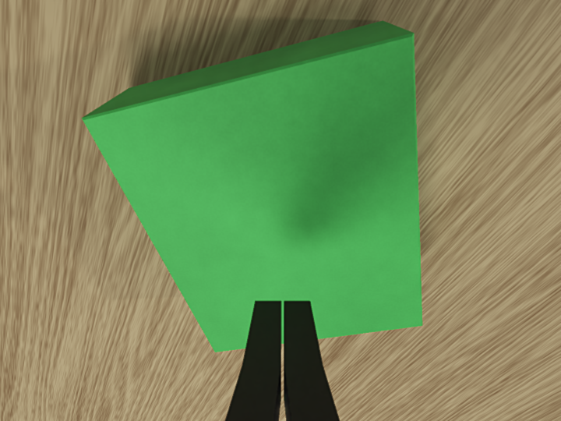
whats the distance to the box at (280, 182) from the gripper fingers
Reply in plain English. 53 mm.
whats the distance to pixel (161, 56) from the gripper fingers
Reply in plain English. 126 mm.
whats the distance to pixel (404, 401) from the gripper fingers
Reply in plain English. 254 mm.
